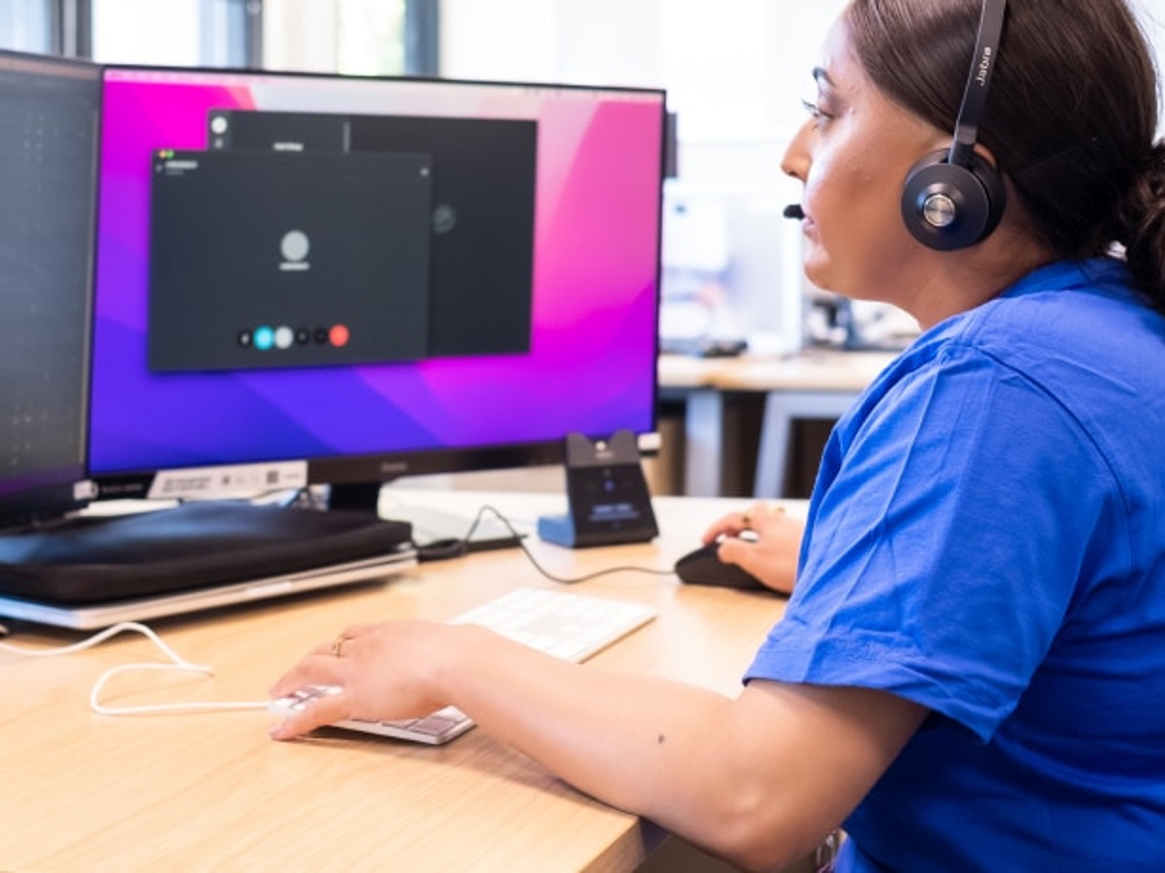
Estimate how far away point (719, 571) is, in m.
1.614
